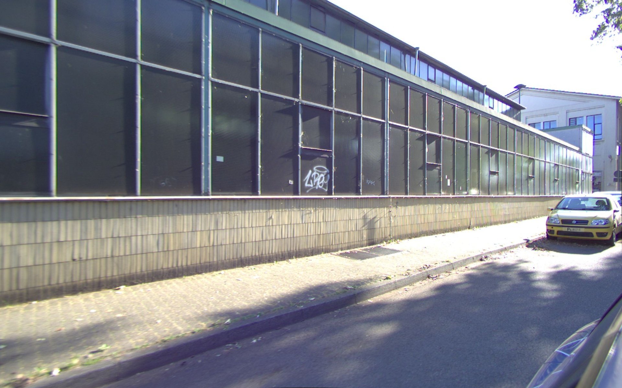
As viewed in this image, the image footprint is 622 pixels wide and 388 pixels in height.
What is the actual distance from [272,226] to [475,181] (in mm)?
9285

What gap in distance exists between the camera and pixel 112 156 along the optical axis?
456cm

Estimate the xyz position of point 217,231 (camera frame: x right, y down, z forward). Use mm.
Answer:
(-1508, 661, 5427)

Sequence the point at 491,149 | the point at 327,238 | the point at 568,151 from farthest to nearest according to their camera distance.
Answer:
the point at 568,151
the point at 491,149
the point at 327,238

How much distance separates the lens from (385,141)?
858 centimetres

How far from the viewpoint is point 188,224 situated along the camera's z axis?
5110 mm

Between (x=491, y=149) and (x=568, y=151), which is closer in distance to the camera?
(x=491, y=149)

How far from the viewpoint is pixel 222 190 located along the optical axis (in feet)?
18.3

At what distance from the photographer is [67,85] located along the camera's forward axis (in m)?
4.21

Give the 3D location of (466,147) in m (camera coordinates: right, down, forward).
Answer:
(5.85, -1.51, 11.74)

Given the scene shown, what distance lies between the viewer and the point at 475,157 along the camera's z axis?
1216cm

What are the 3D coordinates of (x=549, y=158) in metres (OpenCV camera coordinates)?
(14.02, -1.75, 18.54)

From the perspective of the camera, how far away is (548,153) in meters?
18.3

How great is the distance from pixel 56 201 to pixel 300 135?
4164 millimetres

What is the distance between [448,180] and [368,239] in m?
4.50

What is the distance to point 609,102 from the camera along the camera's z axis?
3466 centimetres

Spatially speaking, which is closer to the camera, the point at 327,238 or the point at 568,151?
the point at 327,238

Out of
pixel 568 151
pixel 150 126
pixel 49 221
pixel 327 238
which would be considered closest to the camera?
pixel 49 221

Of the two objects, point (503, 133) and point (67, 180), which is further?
point (503, 133)

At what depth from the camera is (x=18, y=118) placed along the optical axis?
390 centimetres

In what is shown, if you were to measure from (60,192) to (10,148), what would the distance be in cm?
70

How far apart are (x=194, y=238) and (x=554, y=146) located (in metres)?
21.7

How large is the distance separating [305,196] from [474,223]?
8.16 metres
